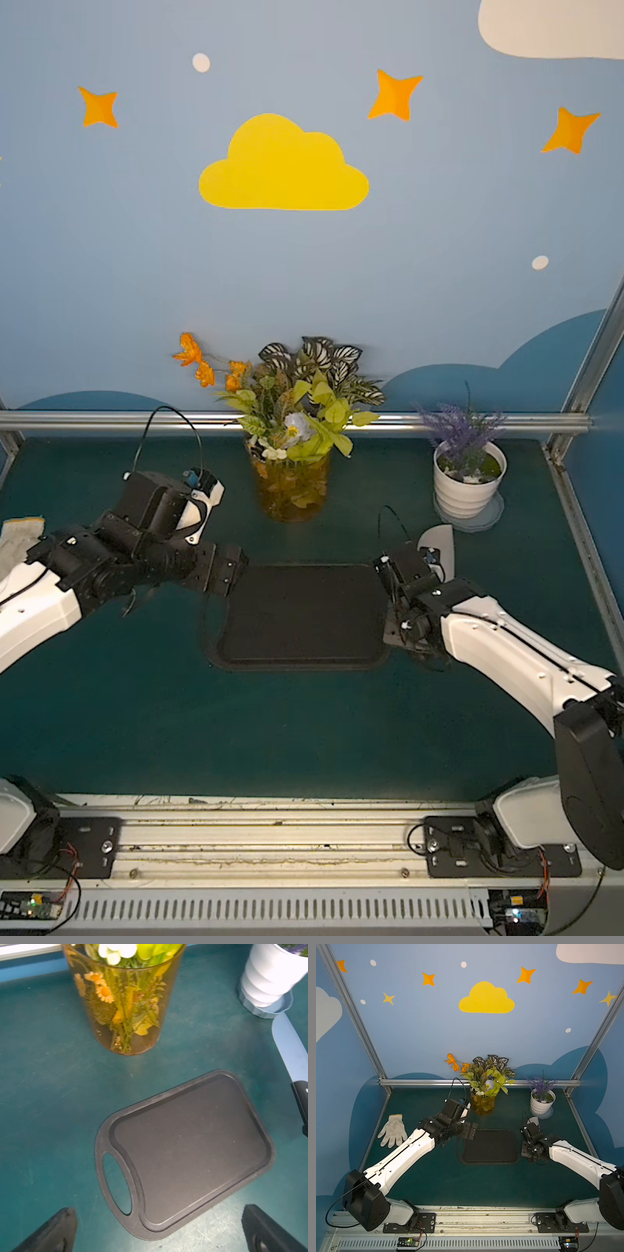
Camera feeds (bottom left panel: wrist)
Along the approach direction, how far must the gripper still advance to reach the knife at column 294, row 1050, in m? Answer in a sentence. The gripper's remaining advance to be level with the knife at column 294, row 1050 is 0.269 meters.
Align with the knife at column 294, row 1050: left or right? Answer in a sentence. With the gripper as reference, the knife at column 294, row 1050 sits to the right.
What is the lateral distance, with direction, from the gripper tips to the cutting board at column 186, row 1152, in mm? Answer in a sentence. The side offset from the fingertips to the cutting board at column 186, row 1152 works out to 44 millimeters right.
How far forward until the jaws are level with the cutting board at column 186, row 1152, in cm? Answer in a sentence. The gripper's remaining advance to be level with the cutting board at column 186, row 1152 is 17.4 centimeters.
